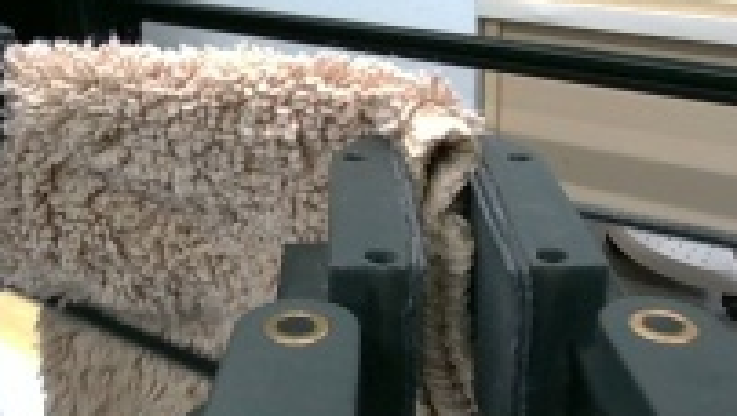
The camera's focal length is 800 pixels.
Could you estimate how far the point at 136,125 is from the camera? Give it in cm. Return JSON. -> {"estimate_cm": 14.1}
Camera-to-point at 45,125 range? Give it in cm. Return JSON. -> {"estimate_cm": 14.9}
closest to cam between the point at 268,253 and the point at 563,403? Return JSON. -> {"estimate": "point at 563,403"}
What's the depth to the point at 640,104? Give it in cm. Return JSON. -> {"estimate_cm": 134.9}
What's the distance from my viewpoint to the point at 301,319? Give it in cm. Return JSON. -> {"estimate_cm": 7.0}
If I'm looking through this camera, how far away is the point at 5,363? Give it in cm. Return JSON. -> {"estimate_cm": 60.4}
